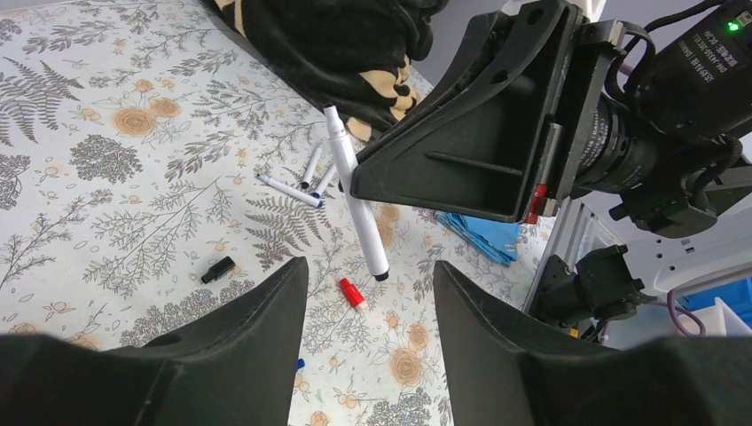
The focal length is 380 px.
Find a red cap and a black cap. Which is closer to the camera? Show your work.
Red cap: at (352, 293), depth ≈ 43.5 cm
Black cap: at (216, 269), depth ≈ 37.7 cm
Depths: 37.7 < 43.5
Closer: black cap
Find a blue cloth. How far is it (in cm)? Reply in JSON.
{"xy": [483, 235], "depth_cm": 58.0}
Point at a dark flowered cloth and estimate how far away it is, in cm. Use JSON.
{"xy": [355, 45], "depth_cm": 54.9}
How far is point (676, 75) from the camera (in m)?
0.195
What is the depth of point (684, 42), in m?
0.194
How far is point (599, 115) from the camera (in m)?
0.193
